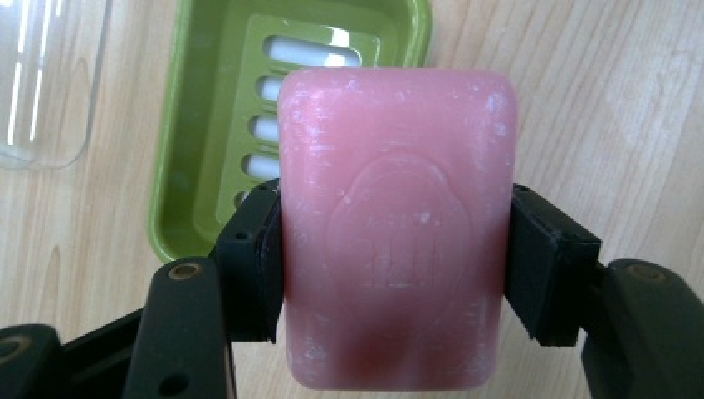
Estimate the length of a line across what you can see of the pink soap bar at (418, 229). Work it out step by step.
Physical span: about 4.5 cm
Edges: (284, 229), (507, 229)
Span in the image = 507 - 284 = 223 px
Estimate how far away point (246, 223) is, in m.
0.072
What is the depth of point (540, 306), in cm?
6.8
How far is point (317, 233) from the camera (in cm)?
7.0
